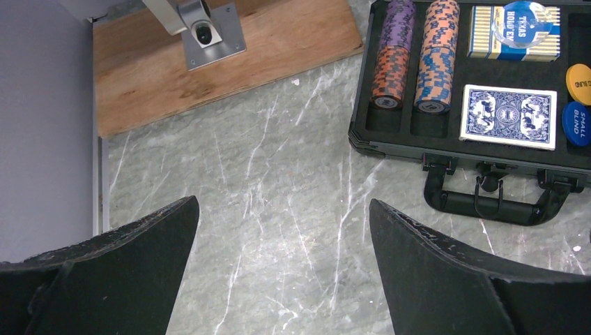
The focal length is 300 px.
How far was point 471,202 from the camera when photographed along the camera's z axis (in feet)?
1.123

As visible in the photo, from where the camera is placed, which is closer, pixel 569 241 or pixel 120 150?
pixel 569 241

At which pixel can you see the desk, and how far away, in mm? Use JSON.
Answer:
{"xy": [279, 168], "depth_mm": 422}

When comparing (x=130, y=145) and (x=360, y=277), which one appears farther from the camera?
(x=130, y=145)

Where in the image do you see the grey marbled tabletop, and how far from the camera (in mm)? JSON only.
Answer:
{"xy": [279, 210], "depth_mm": 407}

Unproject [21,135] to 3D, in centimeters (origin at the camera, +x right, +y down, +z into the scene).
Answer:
(-38.2, -4.7, 41.6)

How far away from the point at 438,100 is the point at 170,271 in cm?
32.1

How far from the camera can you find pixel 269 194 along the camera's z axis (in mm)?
415

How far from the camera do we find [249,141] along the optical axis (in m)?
0.441

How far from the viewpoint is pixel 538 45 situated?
333mm

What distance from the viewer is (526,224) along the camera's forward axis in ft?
1.096

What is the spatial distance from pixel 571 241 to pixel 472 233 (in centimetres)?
10.2

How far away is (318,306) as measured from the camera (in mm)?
367

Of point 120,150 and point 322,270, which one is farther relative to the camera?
point 120,150

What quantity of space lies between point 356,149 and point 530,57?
0.219 metres

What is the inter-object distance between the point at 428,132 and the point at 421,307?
1.007 feet

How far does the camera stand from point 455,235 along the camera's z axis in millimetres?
357

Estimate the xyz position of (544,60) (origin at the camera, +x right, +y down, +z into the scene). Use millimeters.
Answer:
(281, -123, 335)

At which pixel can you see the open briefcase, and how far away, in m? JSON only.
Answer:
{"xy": [418, 153], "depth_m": 0.347}

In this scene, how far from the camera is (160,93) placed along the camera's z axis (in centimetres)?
47.8
